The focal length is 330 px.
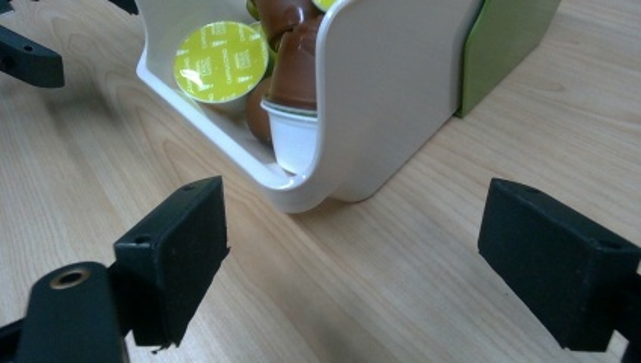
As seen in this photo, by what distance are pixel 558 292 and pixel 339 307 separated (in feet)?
0.306

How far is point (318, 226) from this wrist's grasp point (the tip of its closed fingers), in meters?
0.062

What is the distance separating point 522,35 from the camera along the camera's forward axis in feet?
0.676

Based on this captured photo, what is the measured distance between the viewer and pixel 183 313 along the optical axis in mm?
68

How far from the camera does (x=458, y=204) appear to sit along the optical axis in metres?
0.173

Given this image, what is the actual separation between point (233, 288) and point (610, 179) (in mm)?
205

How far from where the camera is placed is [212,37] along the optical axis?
0.610ft

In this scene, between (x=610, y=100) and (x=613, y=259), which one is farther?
(x=610, y=100)

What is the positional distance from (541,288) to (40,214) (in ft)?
0.795

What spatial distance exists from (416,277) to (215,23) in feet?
0.577

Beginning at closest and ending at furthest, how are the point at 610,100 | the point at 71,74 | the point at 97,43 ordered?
the point at 610,100 < the point at 71,74 < the point at 97,43

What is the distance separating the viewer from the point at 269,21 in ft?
0.515

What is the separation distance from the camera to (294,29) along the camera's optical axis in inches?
5.48

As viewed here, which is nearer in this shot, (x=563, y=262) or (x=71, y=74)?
(x=563, y=262)

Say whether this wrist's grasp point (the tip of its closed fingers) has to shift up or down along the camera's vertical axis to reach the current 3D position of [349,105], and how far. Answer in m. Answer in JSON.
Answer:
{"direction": "up", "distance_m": 0.034}

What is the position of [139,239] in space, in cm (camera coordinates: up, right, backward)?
(-1.1, -3.4, -6.2)

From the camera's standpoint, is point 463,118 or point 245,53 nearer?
point 245,53

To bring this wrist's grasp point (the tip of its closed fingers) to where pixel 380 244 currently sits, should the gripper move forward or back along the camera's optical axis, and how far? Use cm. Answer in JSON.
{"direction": "forward", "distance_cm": 5.0}

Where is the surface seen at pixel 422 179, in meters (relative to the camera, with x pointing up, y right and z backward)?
(0.002, 0.058, -0.185)

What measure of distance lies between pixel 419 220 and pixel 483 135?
76 mm

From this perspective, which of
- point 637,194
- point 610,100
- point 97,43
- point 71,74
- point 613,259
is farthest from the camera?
point 97,43

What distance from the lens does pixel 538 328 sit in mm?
134

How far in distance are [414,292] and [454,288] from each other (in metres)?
0.018

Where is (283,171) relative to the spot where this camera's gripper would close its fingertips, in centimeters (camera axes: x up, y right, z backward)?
(1.3, -2.4, -3.0)

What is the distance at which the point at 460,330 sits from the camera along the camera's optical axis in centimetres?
13.6

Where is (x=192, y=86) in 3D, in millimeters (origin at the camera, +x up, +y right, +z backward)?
(52, -68, -177)

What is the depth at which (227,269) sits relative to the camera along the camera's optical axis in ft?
0.524
